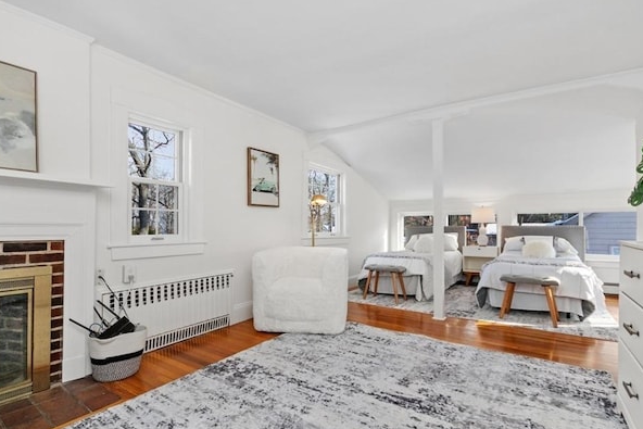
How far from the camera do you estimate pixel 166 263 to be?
3.00 meters

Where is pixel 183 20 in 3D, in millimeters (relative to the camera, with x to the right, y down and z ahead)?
(-922, -1292, 2217)

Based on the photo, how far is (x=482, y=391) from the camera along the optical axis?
2.10 meters

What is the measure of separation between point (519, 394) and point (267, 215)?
9.84ft

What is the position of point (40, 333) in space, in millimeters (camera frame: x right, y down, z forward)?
(-1860, 791, 2170)

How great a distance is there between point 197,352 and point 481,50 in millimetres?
3349

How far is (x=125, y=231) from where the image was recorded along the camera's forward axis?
2724 millimetres

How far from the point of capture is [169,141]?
3243 millimetres

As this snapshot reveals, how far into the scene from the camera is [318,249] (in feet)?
11.5

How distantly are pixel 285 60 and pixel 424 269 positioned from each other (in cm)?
328

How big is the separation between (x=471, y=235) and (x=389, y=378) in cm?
478

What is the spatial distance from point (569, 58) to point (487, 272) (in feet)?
8.05

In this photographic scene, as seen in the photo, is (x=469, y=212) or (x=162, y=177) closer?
(x=162, y=177)

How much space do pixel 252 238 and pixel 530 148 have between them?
12.8 ft

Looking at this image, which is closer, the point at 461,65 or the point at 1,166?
the point at 1,166

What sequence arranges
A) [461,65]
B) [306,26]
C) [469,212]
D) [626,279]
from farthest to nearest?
[469,212] → [461,65] → [306,26] → [626,279]

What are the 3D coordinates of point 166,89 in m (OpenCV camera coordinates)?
(-1.42, -1.15, 3.06)

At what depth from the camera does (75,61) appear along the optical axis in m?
2.40

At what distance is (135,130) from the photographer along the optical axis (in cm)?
297

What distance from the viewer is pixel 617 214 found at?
5244mm

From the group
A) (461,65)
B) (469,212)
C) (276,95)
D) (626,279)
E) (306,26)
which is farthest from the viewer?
(469,212)

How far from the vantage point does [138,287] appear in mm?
2723

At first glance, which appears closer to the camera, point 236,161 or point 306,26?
point 306,26
